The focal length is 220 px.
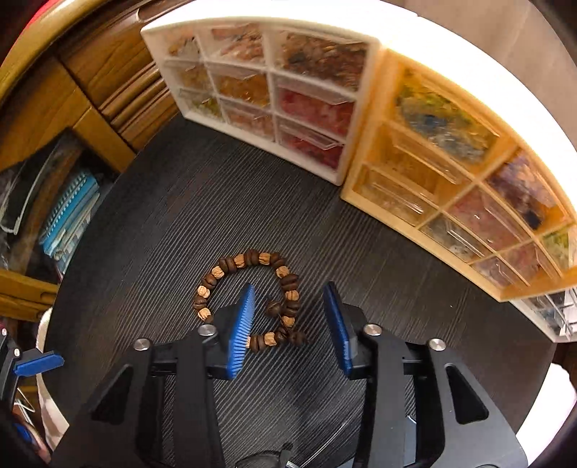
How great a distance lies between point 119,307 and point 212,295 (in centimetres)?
9.4

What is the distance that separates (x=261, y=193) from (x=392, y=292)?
0.389 ft

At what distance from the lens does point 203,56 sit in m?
0.110

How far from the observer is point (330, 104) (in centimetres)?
10.4

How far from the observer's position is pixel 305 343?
129 mm

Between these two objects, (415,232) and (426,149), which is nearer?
(426,149)

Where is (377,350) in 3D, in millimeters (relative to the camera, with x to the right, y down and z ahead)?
(31, 41, 65)

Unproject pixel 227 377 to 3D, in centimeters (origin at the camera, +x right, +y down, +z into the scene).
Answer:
(-2.1, 5.0, 6.2)

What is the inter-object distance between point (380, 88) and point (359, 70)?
0.015 metres

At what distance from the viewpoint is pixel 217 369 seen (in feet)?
0.201

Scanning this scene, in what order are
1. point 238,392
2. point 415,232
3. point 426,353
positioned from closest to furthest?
point 426,353, point 238,392, point 415,232

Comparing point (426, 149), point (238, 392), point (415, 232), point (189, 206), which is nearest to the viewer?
point (426, 149)

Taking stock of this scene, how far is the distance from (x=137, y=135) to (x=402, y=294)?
0.439m

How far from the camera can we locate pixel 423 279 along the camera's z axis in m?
0.138

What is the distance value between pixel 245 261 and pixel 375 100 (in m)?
0.118

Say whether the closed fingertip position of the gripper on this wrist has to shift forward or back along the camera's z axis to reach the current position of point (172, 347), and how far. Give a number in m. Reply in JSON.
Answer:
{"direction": "back", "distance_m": 0.062}

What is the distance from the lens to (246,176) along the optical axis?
0.553 ft

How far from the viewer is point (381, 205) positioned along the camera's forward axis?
144 millimetres

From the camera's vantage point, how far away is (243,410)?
4.50 inches

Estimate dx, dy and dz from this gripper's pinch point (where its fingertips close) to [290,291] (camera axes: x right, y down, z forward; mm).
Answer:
(0, 0, 5)

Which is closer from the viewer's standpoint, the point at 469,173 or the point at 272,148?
the point at 469,173

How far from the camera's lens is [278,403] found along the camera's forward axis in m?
0.116

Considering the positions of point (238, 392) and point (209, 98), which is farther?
point (209, 98)

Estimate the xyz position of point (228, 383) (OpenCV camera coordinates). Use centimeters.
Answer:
(-4.1, 10.4, 12.1)

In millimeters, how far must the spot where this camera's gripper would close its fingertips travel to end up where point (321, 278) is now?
25

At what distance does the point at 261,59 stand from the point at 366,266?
0.480 feet

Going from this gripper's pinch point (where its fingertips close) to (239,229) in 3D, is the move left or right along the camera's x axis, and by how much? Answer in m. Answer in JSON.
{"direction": "left", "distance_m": 0.036}
